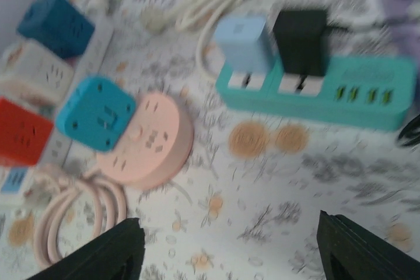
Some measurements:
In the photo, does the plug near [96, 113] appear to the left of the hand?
Yes.
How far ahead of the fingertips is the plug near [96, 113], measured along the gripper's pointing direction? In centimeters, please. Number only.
14.2
